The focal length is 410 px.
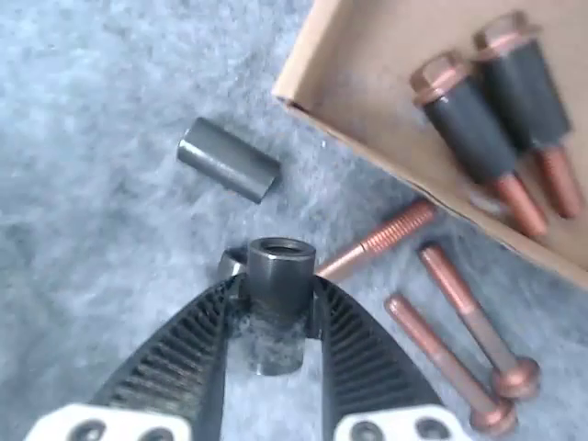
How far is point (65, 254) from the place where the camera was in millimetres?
175

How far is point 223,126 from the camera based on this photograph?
166 millimetres

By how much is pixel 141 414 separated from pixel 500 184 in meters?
0.139

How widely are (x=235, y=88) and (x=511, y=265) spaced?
0.133 meters

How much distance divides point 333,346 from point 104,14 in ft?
0.499

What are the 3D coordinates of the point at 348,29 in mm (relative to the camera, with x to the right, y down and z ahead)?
(17, -72, 156)

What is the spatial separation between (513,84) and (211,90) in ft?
0.367

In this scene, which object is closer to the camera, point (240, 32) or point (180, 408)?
point (180, 408)

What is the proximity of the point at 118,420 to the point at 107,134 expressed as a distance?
12.6cm

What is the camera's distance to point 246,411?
0.184 meters

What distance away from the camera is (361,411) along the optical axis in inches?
3.32

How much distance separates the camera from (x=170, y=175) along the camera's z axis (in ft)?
0.557

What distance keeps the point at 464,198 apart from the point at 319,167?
2.35 inches

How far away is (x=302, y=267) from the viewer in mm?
118

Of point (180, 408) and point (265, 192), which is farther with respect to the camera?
point (265, 192)

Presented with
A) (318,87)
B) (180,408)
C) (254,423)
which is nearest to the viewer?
(180,408)

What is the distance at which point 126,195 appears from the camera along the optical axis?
171 mm

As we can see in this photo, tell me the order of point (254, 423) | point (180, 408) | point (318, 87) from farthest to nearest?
1. point (254, 423)
2. point (318, 87)
3. point (180, 408)

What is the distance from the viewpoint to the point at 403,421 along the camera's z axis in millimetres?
77

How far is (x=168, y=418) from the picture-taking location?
0.074 metres

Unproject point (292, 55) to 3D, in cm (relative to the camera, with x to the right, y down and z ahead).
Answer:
(-0.3, -5.0, 12.6)

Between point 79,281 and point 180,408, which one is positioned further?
point 79,281

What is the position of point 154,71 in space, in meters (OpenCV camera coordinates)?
(-0.058, -0.059, 0.164)
